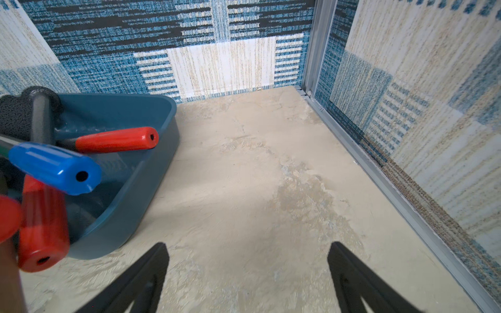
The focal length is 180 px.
Which way and how far, horizontally and vertically, to line the fingers up with the red grip at 139,138?
A) 12.9 centimeters to the left, 1.2 centimeters up B) 12.9 centimeters to the right, 1.2 centimeters up
A

Horizontal and vertical move so the jaws point at the blue handle?
A) 11.8 centimeters to the left, 2.9 centimeters up B) 11.8 centimeters to the left, 2.9 centimeters down C) 11.8 centimeters to the right, 2.9 centimeters down D) 11.8 centimeters to the right, 2.9 centimeters up
A

Along the gripper's forward direction, how far do the fingertips have left to the red grip at 139,138?
A) 34.0 centimeters B) 21.1 centimeters C) 13.1 centimeters
C

